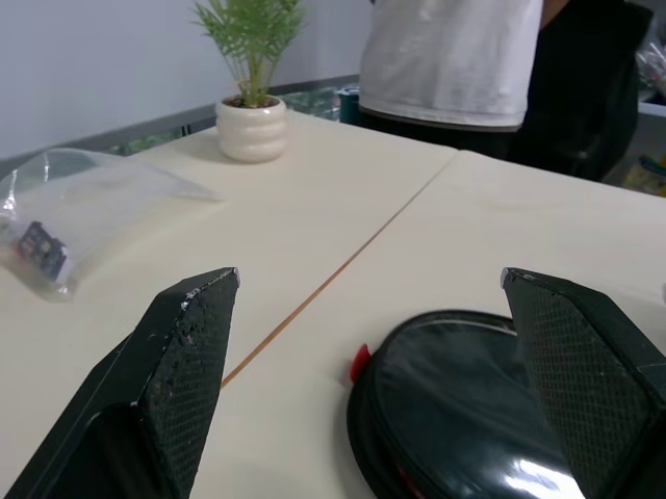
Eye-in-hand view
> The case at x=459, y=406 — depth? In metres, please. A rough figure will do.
roughly 0.25 m
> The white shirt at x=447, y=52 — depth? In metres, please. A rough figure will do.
roughly 0.82 m
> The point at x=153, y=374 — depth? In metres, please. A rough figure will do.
roughly 0.06 m
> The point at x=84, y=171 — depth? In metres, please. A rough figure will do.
roughly 0.43 m
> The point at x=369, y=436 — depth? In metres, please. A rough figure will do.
roughly 0.22 m
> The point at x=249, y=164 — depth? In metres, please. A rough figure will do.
roughly 0.58 m
